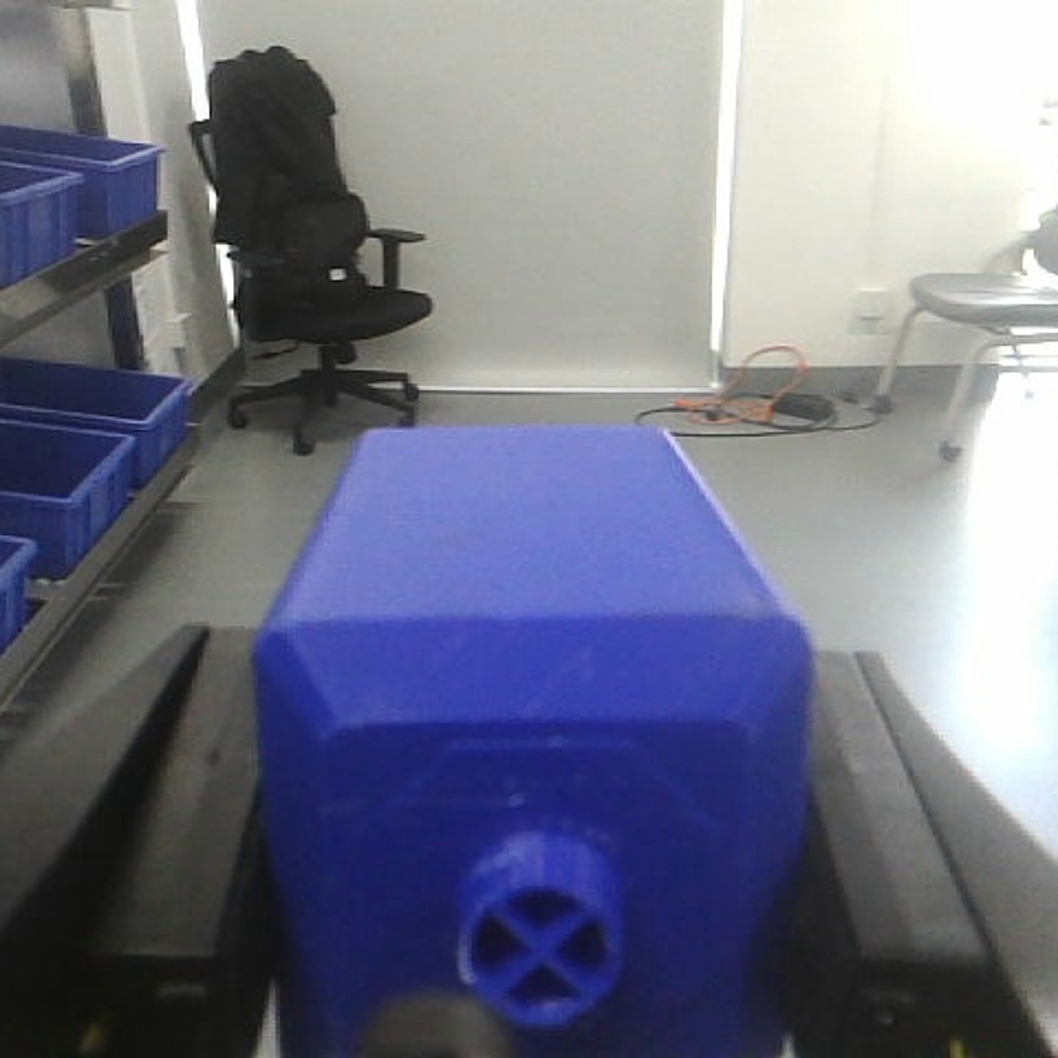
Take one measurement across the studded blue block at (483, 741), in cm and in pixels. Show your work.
Actual size: about 4.1 cm
Opposite edges: (258, 741), (807, 741)
Size in the image = 807 - 258 = 549 px
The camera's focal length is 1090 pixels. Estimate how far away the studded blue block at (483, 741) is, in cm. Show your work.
Depth = focal length * actual size / size in the image = 1090 * 4.1 / 549 = 8.1 cm
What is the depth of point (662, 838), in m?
0.078
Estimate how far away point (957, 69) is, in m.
3.267
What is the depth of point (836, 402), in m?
3.578
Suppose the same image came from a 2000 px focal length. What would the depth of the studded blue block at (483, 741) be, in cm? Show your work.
Depth = focal length * actual size / size in the image = 2000 * 4.1 / 549 = 14.9 cm
